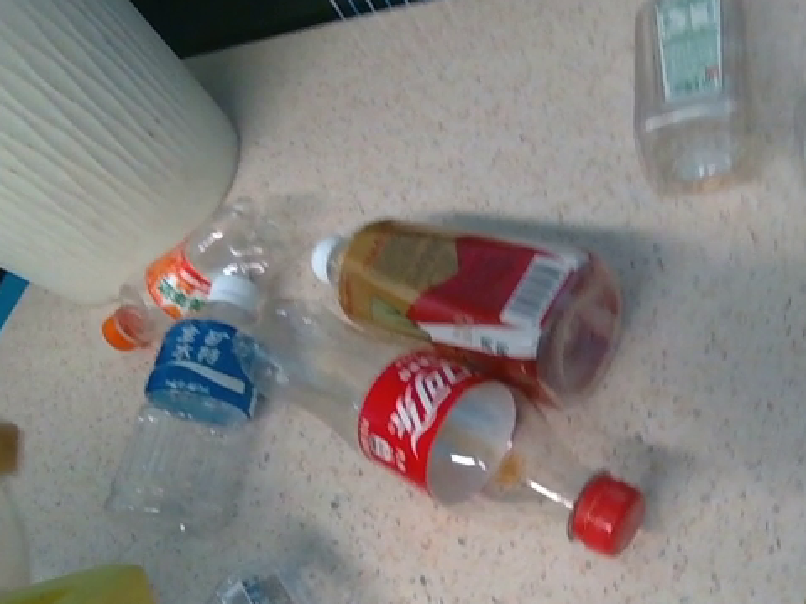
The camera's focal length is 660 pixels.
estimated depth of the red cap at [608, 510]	25.0 centimetres
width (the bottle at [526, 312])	5.9 centimetres
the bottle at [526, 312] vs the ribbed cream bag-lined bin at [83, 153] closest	the bottle
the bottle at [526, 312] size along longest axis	15.1 centimetres
